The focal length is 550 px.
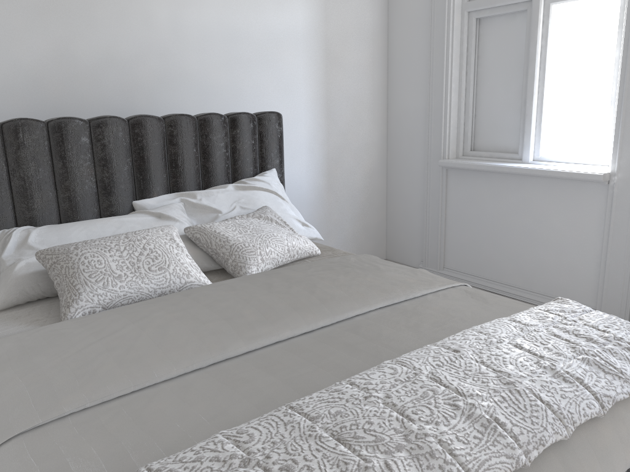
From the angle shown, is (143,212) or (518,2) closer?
(143,212)

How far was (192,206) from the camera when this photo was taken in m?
2.58

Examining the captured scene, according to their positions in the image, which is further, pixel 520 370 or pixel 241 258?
pixel 241 258

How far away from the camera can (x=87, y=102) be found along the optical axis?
9.17 feet

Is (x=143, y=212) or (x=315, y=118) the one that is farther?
(x=315, y=118)

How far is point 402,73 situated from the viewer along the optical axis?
3.88m

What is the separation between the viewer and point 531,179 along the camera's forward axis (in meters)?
3.20

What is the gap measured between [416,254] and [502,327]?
261 centimetres

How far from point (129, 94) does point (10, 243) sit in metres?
1.14

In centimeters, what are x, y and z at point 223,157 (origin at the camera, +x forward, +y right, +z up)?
(275, -46, 39)

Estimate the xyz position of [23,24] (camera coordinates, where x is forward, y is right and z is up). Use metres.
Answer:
(2.57, -1.37, 0.99)

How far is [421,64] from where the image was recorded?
3722 mm

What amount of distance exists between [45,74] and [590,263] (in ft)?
9.83

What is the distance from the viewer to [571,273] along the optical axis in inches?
122

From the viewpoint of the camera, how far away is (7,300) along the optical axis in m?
1.86

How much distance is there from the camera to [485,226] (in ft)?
11.5

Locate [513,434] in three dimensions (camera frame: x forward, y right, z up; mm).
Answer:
(1030, 374, -378)

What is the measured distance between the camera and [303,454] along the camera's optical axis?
94 centimetres

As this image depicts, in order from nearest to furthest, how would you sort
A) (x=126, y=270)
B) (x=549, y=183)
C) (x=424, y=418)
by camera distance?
(x=424, y=418) → (x=126, y=270) → (x=549, y=183)

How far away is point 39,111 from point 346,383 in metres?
2.26

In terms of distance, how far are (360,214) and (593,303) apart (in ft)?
5.51

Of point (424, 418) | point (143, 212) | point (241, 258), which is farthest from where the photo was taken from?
point (143, 212)

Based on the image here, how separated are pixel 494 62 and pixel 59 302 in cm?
286
